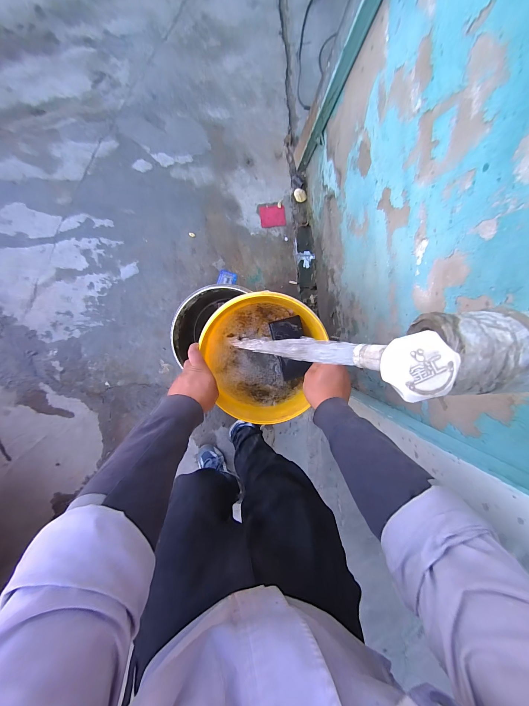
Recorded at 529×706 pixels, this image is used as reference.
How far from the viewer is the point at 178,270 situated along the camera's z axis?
1074mm

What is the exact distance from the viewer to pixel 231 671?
210 mm

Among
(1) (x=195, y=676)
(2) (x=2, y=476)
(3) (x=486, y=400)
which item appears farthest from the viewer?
(2) (x=2, y=476)

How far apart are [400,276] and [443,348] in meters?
0.469

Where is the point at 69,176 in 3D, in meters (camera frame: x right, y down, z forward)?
(-0.743, -0.674, 1.033)

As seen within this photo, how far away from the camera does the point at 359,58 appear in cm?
62.8

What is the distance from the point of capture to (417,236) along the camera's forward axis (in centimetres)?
51.1

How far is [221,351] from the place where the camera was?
1.915ft

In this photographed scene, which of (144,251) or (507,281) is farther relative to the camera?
(144,251)

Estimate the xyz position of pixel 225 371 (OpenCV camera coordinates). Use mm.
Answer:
(-84, 40, 592)

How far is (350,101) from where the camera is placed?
693 millimetres

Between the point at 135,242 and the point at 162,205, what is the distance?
0.580ft

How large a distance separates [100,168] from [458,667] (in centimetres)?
146.7

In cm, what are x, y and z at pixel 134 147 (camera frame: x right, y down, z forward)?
(-49.1, -77.7, 102.6)

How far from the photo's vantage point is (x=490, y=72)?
1.151ft

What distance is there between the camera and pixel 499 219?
35.8 centimetres

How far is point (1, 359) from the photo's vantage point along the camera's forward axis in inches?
42.46

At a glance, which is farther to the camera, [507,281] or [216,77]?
[216,77]

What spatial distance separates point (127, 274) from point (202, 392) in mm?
834

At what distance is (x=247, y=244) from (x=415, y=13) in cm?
71.2

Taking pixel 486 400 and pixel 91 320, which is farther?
pixel 91 320

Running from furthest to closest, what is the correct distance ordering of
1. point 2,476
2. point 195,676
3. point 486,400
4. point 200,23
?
1. point 2,476
2. point 200,23
3. point 486,400
4. point 195,676

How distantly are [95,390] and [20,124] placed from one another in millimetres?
1024
